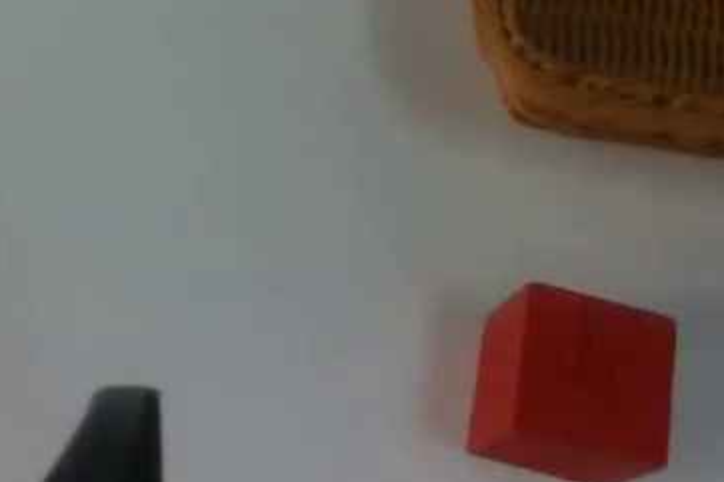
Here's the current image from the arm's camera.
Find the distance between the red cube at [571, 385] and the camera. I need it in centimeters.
Close to 38 centimeters.
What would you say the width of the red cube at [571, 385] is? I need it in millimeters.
Close to 64 millimeters.
